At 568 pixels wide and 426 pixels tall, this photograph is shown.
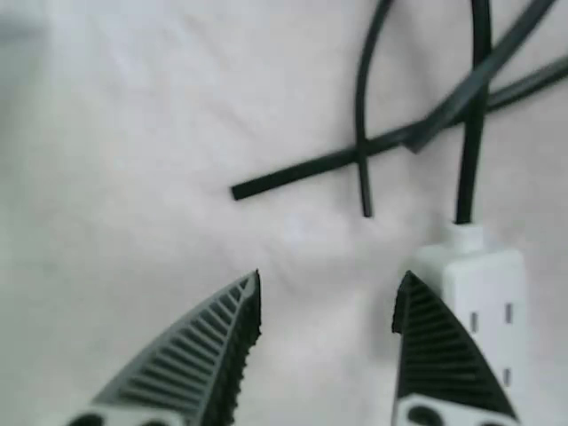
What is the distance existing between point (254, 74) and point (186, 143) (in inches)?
1.12

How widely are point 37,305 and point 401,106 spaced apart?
5.47 inches

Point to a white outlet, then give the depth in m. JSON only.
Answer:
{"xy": [493, 276], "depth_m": 0.117}

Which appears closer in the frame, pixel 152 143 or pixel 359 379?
pixel 152 143

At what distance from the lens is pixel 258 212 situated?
12.7 cm

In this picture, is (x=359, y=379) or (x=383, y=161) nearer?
(x=383, y=161)

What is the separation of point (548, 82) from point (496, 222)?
4.2cm

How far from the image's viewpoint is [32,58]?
0.117 m

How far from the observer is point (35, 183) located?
0.130 meters

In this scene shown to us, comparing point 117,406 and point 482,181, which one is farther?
point 482,181

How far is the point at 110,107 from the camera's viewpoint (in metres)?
0.120

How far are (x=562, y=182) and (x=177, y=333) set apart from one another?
11.7cm

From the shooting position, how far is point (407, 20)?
10.7cm

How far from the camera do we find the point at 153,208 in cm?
12.9

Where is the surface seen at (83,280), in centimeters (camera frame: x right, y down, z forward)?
(-6.6, 2.5, 13.9)

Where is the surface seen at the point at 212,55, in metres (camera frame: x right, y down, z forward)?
(-0.017, -0.043, 0.113)

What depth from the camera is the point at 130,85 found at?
0.385ft

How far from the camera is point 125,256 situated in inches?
5.32
